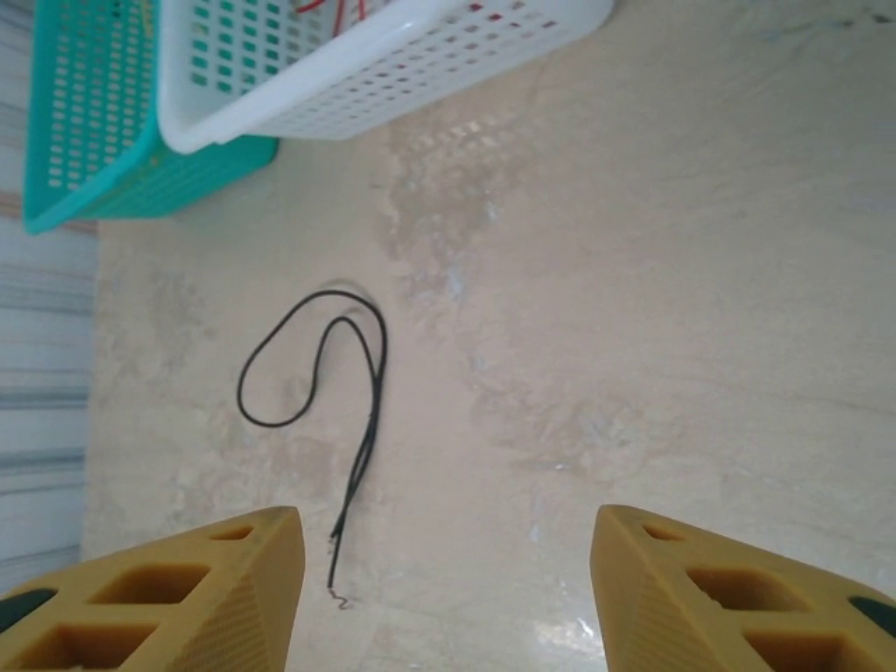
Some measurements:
(1) Along the approach axis only, how far from the fingertips to the white basket at (247, 66)?
Solution: About 30.1cm, forward only.
(2) how much to nudge the hand left or right for the white basket at (247, 66)
Solution: Close to 12.5cm left.
